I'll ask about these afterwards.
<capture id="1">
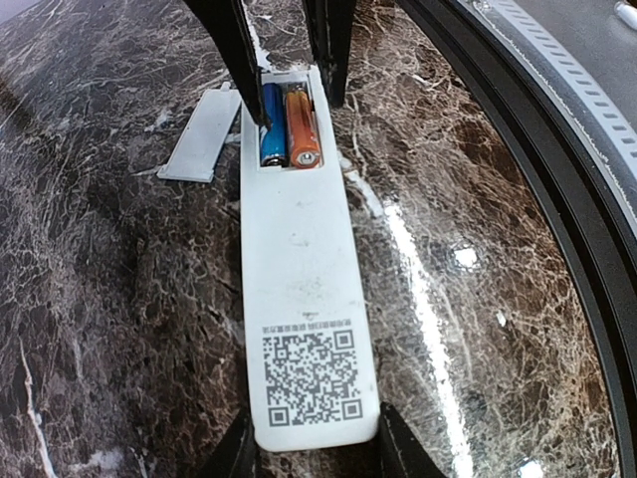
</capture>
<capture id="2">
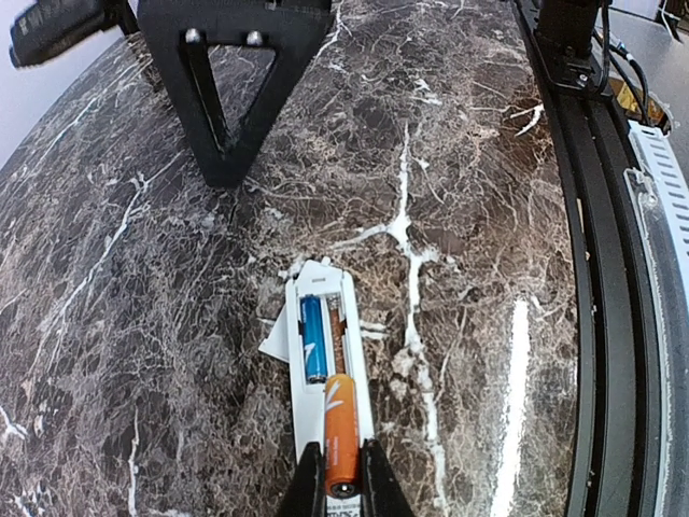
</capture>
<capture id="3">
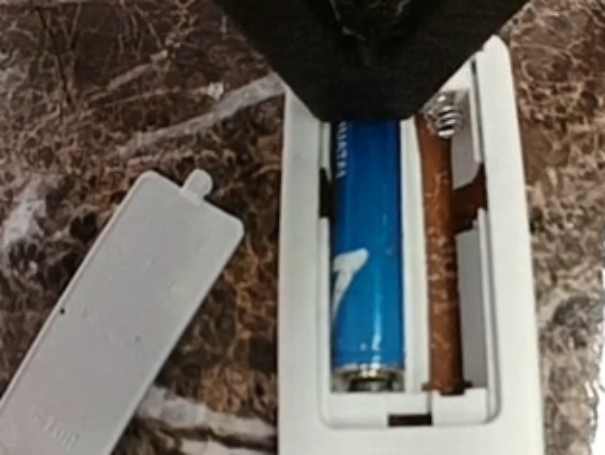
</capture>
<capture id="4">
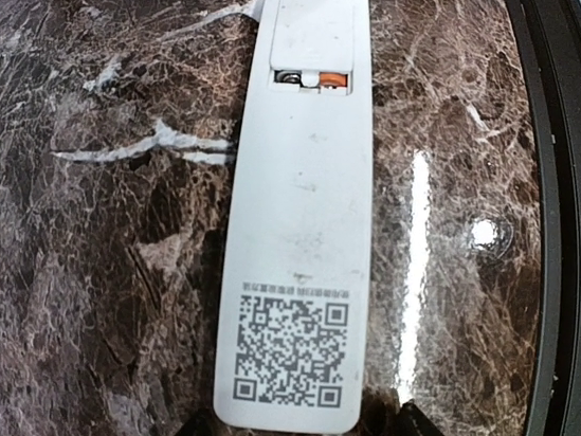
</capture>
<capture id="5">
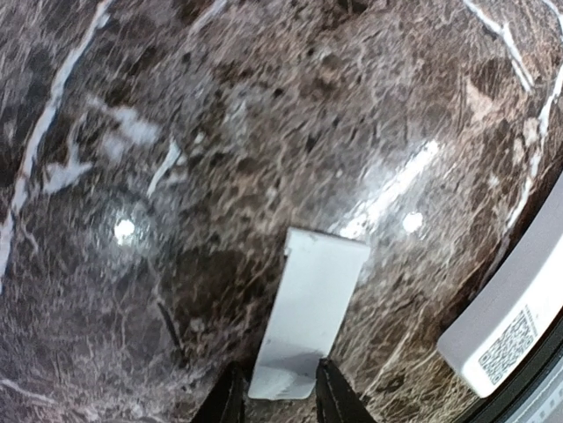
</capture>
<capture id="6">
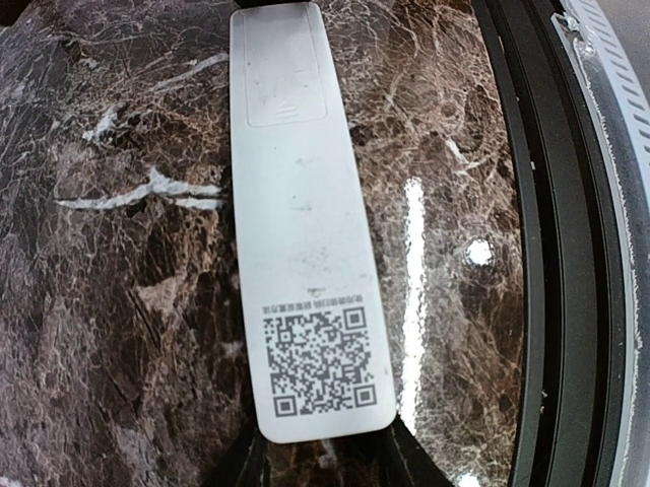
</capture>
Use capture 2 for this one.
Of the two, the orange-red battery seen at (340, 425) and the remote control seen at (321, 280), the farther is the remote control.
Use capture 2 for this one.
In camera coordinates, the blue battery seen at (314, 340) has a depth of 175 mm.
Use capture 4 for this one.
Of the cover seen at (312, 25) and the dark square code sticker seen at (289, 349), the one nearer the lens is the dark square code sticker.
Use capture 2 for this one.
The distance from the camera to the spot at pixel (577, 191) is 223 mm.
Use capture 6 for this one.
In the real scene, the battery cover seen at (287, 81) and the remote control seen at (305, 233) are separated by 50 mm, point to point.
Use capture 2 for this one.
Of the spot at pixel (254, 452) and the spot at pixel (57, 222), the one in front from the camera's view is the spot at pixel (254, 452).
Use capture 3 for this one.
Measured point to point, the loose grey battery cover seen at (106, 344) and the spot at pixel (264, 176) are 41 mm apart.
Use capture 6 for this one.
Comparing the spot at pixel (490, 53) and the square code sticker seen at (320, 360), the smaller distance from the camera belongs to the square code sticker seen at (320, 360).
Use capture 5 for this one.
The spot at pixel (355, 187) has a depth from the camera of 88 mm.
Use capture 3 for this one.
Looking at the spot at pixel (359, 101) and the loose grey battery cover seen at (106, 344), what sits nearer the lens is the spot at pixel (359, 101).
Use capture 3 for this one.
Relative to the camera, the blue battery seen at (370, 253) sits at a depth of 91 mm.
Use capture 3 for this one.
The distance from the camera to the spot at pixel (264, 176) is 119 mm.
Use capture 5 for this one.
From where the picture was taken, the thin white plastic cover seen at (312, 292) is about 91 mm away.
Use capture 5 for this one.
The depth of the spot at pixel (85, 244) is 82 mm.
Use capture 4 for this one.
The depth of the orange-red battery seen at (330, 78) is 96 mm.
